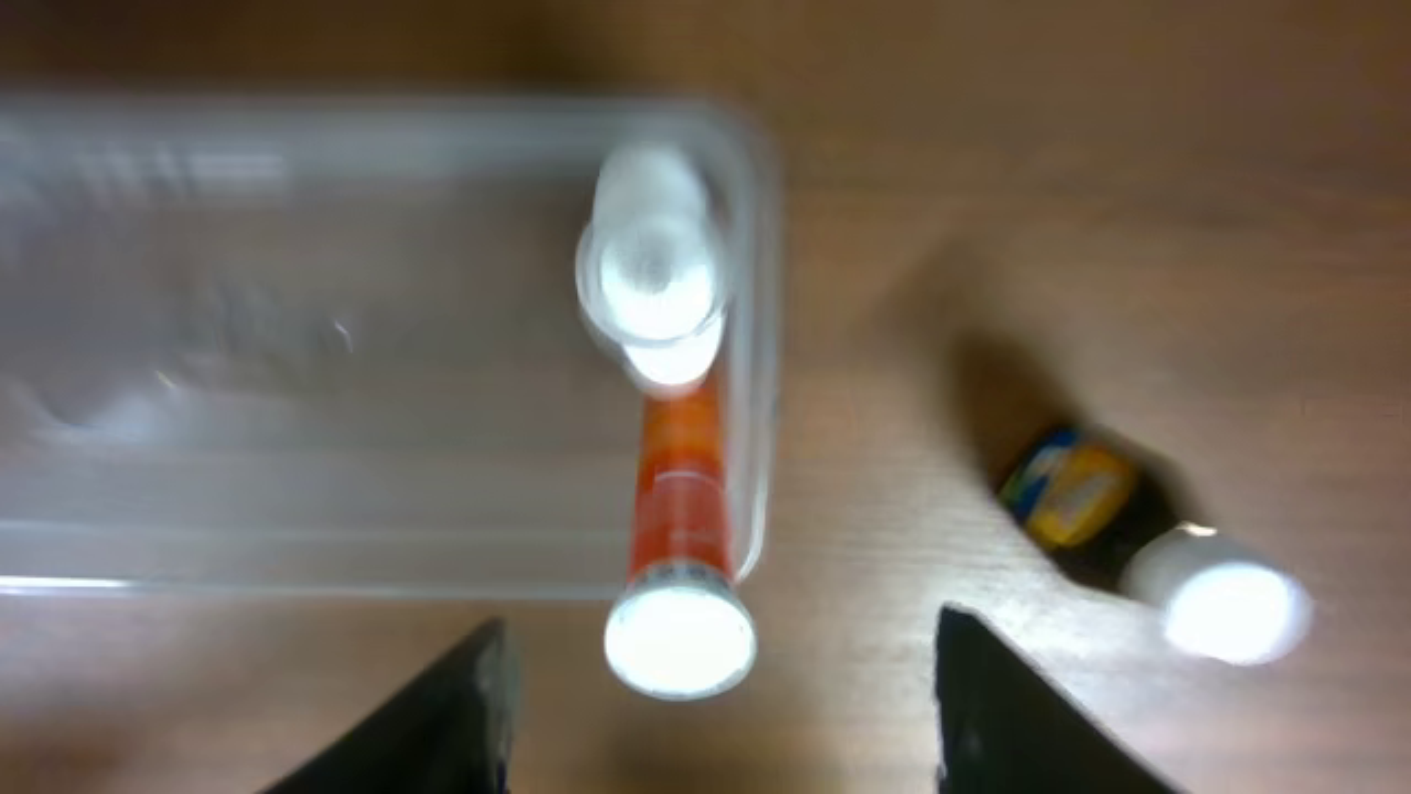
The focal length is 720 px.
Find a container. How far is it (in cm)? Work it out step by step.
Pixel: (320, 409)
Edges: (385, 591), (390, 97)
Size in the image = √((390 - 385)² + (591 - 97)²) = 494 px
Actual size ≈ 20.5 cm
Depth = focal length × actual size / size in the image = 720 × 20.5 / 494 = 29.9 cm
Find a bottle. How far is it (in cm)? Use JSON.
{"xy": [1090, 503], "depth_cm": 24.0}
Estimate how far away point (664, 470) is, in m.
0.207
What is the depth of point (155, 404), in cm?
29.5
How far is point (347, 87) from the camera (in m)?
0.266
